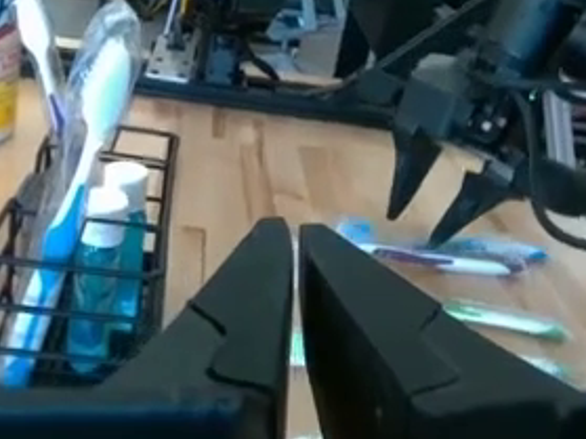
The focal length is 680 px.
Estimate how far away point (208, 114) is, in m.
0.686
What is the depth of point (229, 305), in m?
0.075
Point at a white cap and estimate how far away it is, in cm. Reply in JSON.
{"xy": [108, 204], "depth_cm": 31.0}
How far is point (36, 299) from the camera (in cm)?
27.2
